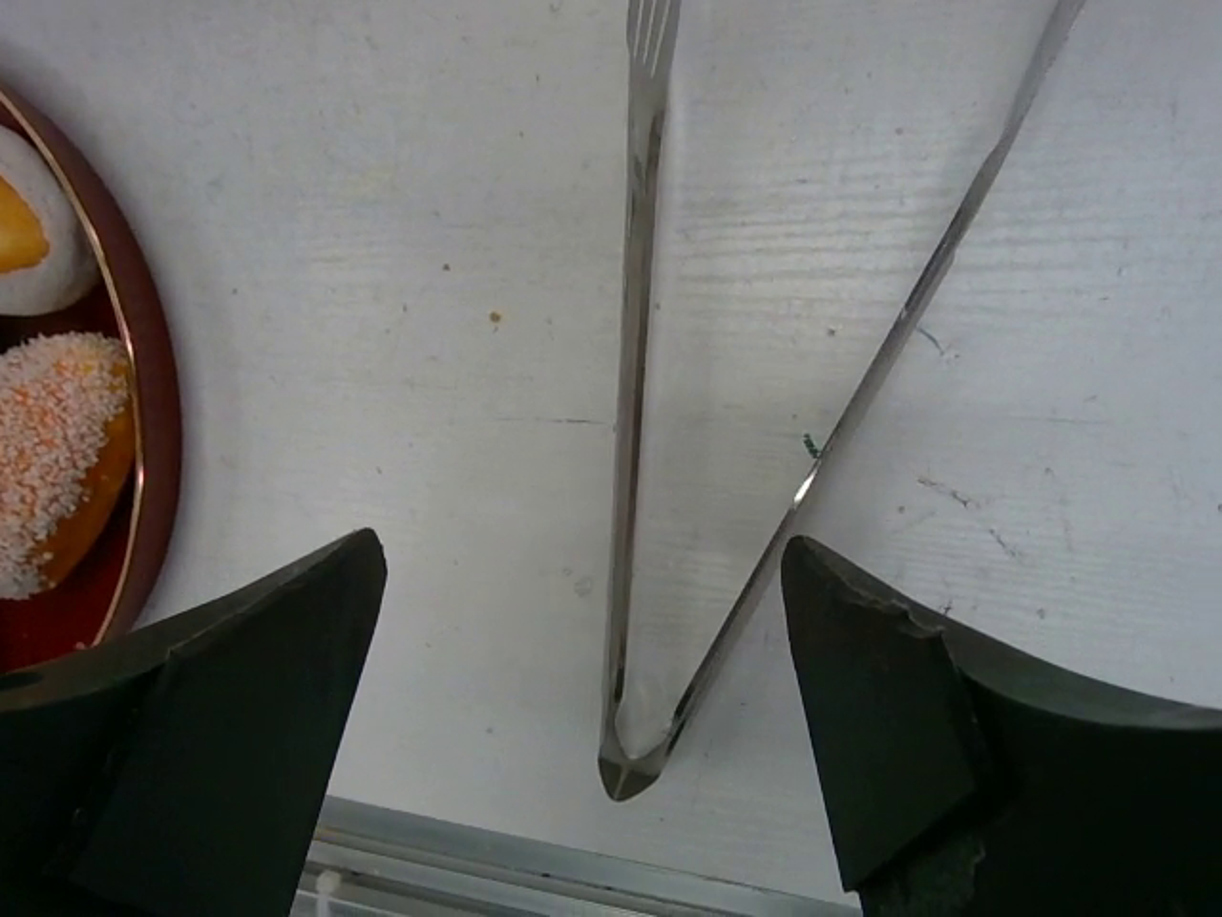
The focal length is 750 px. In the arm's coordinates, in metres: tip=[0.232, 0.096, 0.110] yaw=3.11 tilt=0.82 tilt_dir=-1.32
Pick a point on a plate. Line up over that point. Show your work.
Plate: pixel (35, 629)
Spot straight below the gripper: (679, 490)
Gap right in the image ≈ -0.281 m
Gap up in the image ≈ -0.074 m
Image right, in the arm's axes = (cos(yaw), sin(yaw)) = (cos(3.11), sin(3.11)) = (-1.000, 0.032)
Image up, in the arm's axes = (-sin(yaw), cos(yaw)) = (-0.032, -1.000)
Move = gap right * image right + gap up * image up = -0.281 * (-1.000, 0.032) + (-0.074) * (-0.032, -1.000) = (0.283, 0.065) m
New position = tip + move = (0.232, 0.096) + (0.283, 0.065) = (0.515, 0.161) m
Distance to move = sqrt(0.283^2 + 0.065^2) = 0.290 m
Lined up already (within 0.02 m)? 0.290 >= 0.02, so no
